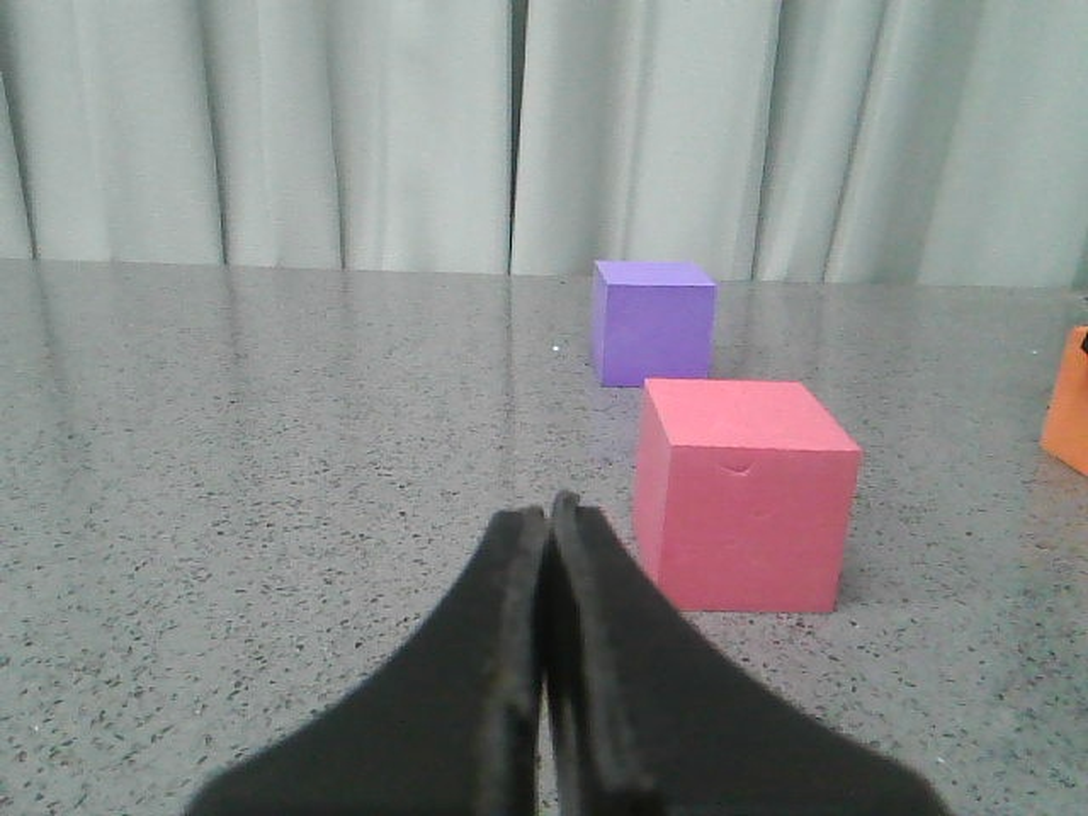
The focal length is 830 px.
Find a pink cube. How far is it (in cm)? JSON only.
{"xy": [745, 475], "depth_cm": 25.8}
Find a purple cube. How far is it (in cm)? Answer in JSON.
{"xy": [651, 306], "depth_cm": 45.5}
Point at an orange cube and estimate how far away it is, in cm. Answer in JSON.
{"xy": [1063, 441], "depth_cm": 39.8}
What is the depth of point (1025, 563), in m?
0.31
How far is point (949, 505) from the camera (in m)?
0.35
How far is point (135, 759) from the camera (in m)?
0.21
